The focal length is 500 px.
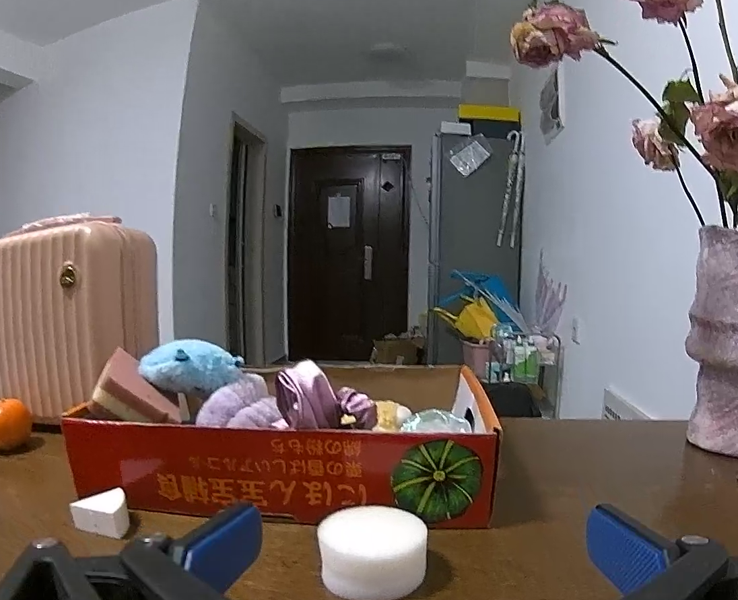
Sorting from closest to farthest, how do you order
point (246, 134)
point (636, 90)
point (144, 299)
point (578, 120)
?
1. point (144, 299)
2. point (636, 90)
3. point (578, 120)
4. point (246, 134)

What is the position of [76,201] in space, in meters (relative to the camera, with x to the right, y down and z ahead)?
(-1.869, -0.706, 2.778)

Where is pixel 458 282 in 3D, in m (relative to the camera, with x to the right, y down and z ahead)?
(0.529, -0.109, 2.976)

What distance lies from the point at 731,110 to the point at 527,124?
9.049 feet

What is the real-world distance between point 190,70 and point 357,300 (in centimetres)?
282.8

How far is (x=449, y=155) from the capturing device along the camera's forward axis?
3016 mm

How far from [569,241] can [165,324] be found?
221.1 cm

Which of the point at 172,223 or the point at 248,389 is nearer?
the point at 248,389

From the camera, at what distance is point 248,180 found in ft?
13.571

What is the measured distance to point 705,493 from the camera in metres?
0.331

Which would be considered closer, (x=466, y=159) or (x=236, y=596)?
(x=236, y=596)

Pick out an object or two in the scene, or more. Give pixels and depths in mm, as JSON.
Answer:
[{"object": "round white sponge", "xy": [372, 551], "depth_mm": 233}]

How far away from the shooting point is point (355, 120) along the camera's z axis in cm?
480.8

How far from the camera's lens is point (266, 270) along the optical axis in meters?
4.360

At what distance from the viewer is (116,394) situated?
335 mm

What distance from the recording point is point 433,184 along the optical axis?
3049mm

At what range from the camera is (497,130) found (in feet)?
9.994

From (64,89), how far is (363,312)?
341.7 cm
